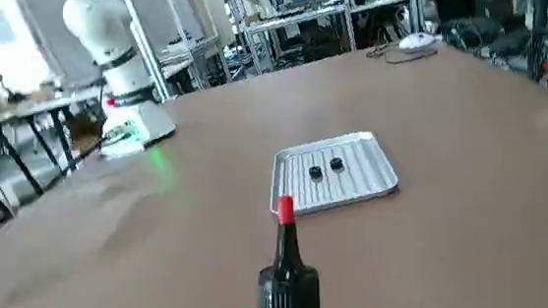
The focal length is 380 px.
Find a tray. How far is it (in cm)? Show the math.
Location: (366, 177)
Edges: (271, 186), (386, 160)
Span in the image = √((386 - 271)² + (186 - 160)²) = 118 px
True span ≈ 20.0 cm
Depth = focal length × true span / span in the image = 380 × 20.0 / 118 = 64.4 cm
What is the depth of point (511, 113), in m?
0.721
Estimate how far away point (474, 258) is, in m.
0.410
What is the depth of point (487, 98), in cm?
81.8
